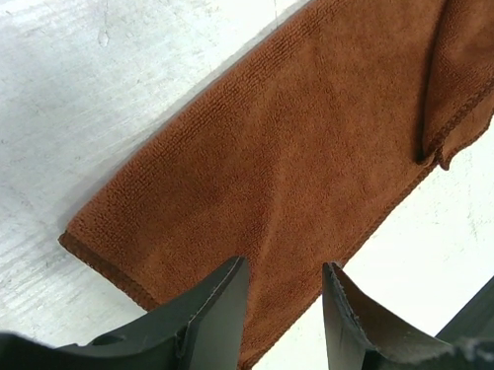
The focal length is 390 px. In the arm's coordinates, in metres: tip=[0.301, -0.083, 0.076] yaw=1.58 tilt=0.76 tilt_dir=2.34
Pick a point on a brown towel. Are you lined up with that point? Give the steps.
Brown towel: at (286, 163)
Where the gripper would land if lowered straight down: (221, 220)
Error right in the image ~ 0.038 m
Error up in the image ~ 0.025 m
Image right, in the arm's axes = (cos(yaw), sin(yaw)) = (cos(1.58), sin(1.58)) = (-0.009, 1.000)
Image up, in the arm's axes = (-sin(yaw), cos(yaw)) = (-1.000, -0.009)
Move = error right * image right + error up * image up = 0.038 * (-0.009, 1.000) + 0.025 * (-1.000, -0.009) = (-0.025, 0.038) m
New position = tip + move = (0.301, -0.083) + (-0.025, 0.038) = (0.276, -0.045) m
Distance to move = sqrt((-0.025)**2 + 0.038**2) = 0.045 m
Lined up (within 0.02 m)? 0.045 >= 0.02, so no
